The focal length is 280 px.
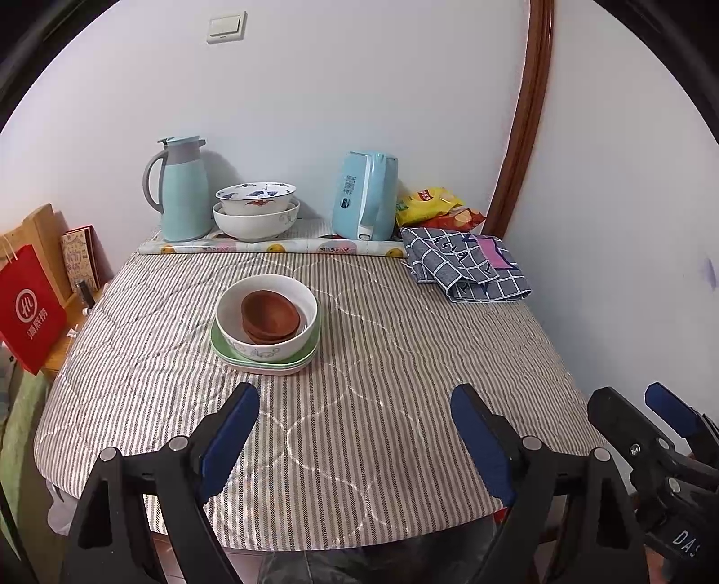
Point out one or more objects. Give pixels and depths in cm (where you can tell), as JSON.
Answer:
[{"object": "striped quilted table", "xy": [360, 360], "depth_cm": 36.4}, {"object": "folded grey checked cloth", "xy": [463, 265]}, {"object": "printed roll", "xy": [270, 247], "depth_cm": 51.8}, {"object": "red paper bag", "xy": [29, 310]}, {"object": "light blue electric kettle", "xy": [366, 196], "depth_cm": 48.4}, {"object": "light blue thermos jug", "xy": [182, 189], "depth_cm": 45.5}]

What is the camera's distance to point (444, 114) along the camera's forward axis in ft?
1.787

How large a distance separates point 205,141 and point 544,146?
33.50 inches

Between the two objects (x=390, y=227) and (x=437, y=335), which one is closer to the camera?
(x=437, y=335)

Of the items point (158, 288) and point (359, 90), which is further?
point (359, 90)

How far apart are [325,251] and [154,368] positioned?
1.241 feet

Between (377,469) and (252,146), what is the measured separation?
68.1 cm

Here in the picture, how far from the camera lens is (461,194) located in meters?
0.705

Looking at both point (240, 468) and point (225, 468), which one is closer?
point (225, 468)

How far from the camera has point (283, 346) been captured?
28.1 cm

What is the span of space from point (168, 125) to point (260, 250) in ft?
1.423

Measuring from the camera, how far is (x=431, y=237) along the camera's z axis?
54.9 centimetres

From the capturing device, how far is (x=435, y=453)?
0.911 ft

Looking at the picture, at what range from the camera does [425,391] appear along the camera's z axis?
0.338 m

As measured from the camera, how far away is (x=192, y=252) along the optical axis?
49.6cm

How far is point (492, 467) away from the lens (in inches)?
2.80

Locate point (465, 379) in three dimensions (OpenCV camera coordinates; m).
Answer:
(0.157, 0.094, 0.362)

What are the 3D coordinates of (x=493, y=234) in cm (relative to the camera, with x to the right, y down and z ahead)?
(43.7, -24.8, 77.0)
